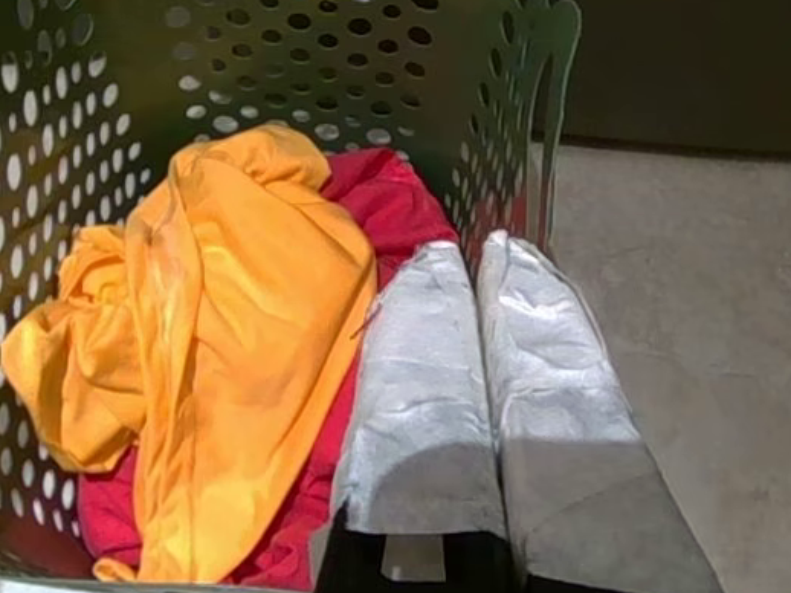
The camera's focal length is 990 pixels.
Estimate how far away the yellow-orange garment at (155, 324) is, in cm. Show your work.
Actual size ≈ 17.9 cm
Endpoints: (63, 260), (315, 436)
Apparent size = √((315 − 63)² + (436 − 260)²) = 307 px
Distance from the camera = focal length × actual size ÷ apparent size = 990 × 17.9 ÷ 307 = 57.7 cm
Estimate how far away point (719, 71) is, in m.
0.707
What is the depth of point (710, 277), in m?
0.772
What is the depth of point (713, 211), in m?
0.796
